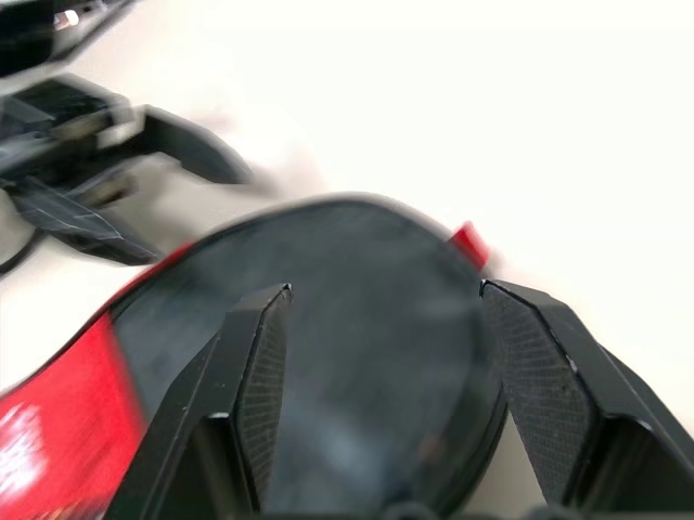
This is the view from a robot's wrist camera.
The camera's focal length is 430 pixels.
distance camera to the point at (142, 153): 0.234 m
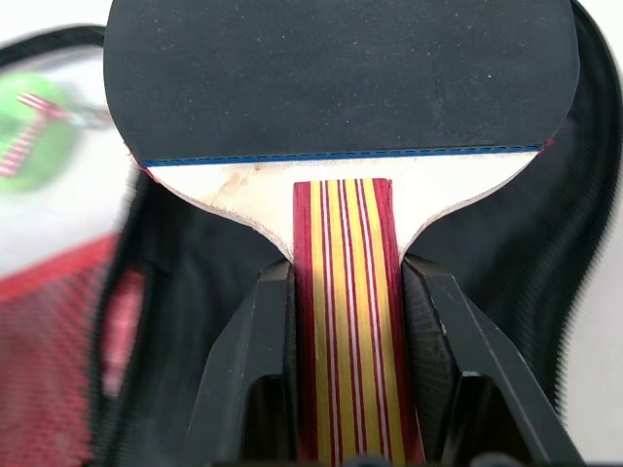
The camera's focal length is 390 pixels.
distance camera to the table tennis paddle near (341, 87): 0.111 m
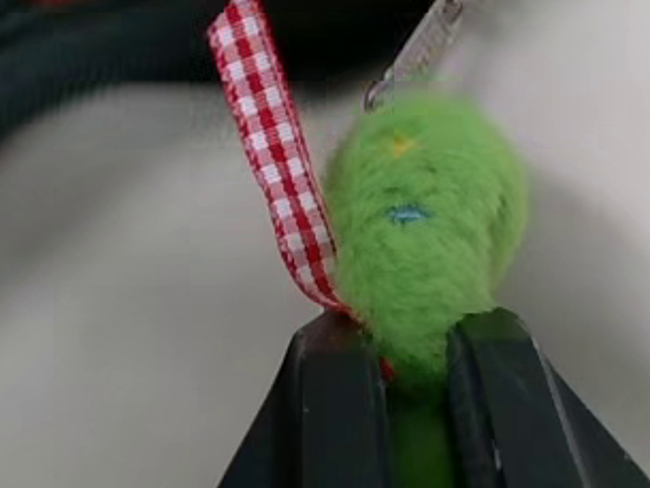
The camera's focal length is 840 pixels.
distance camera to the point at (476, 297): 0.084 m
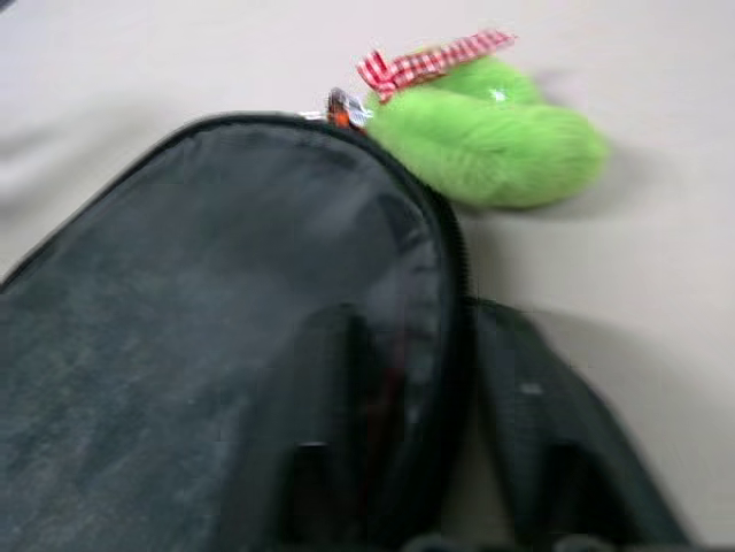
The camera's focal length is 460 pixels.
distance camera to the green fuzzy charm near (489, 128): 0.116 m
